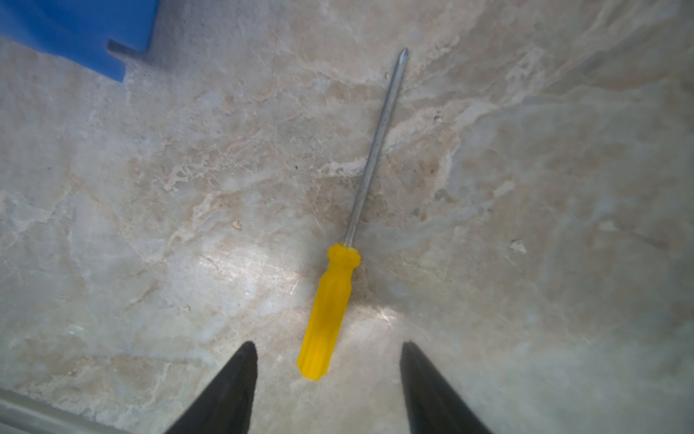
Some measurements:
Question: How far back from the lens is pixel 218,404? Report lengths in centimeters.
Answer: Approx. 6.4 centimeters.

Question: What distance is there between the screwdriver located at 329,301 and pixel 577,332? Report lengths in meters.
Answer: Approx. 0.132 meters.

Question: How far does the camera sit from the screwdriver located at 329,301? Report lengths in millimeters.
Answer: Approx. 125 millimeters.

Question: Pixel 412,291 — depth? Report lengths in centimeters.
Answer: Approx. 13.3 centimeters.

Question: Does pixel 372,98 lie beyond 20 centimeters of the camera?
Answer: No.

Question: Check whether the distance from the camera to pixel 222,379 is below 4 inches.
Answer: Yes.

